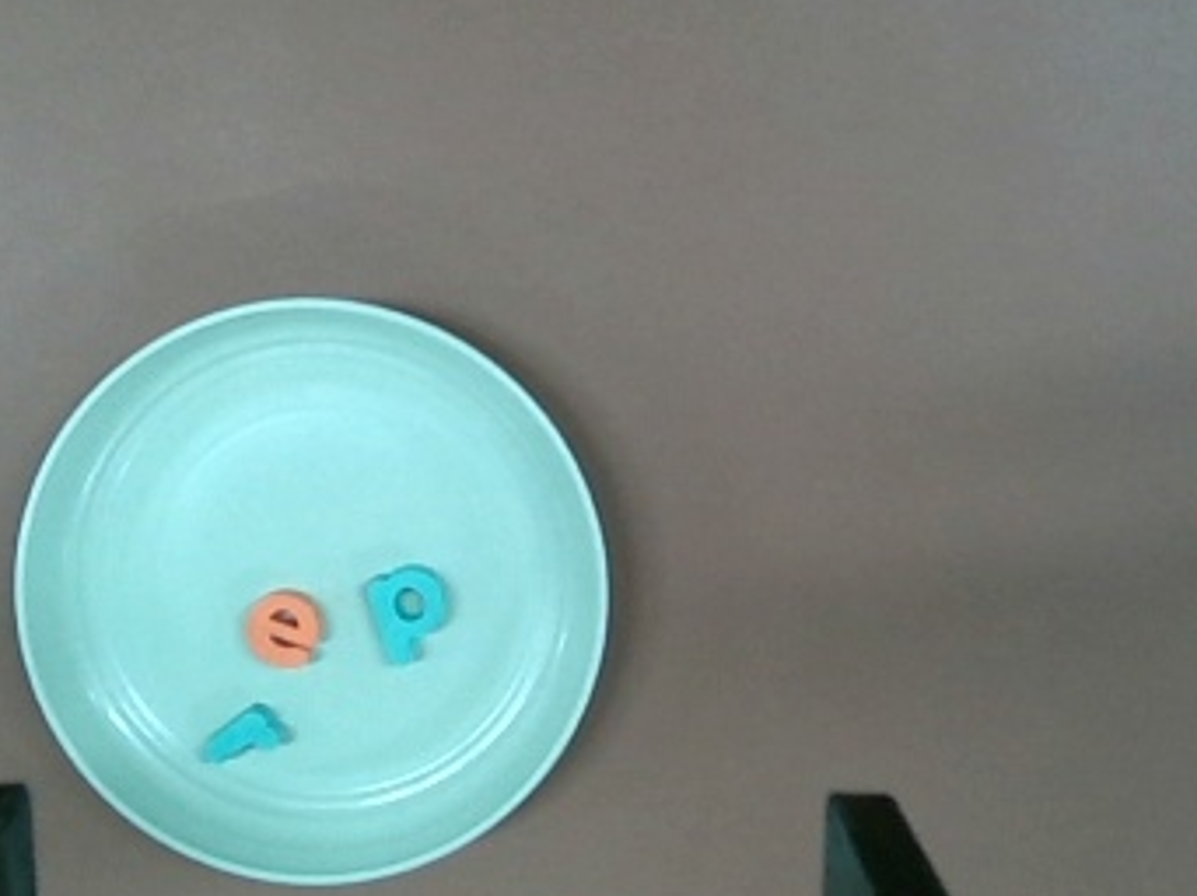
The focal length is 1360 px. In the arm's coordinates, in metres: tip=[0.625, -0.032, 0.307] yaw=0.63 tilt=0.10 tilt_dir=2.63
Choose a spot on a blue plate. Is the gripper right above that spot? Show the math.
Blue plate: at (323, 449)
Going straight down, the gripper lands at: (527, 481)
Offset right in the image: about -0.070 m
Offset up in the image: about 0.010 m
Image right, in the arm's axes = (cos(yaw), sin(yaw)) = (cos(0.63), sin(0.63)) = (0.808, 0.589)
Image up, in the arm's axes = (-sin(yaw), cos(yaw)) = (-0.589, 0.808)
Move = offset right * image right + offset up * image up = -0.070 * (0.808, 0.589) + 0.010 * (-0.589, 0.808) = (-0.062, -0.033) m
Target = tip + move = (0.625, -0.032) + (-0.062, -0.033) = (0.563, -0.065) m
Distance to move = sqrt((-0.062)^2 + (-0.033)^2) = 0.070 m
Lined up (within 0.02 m)? 0.070 >= 0.02, so no
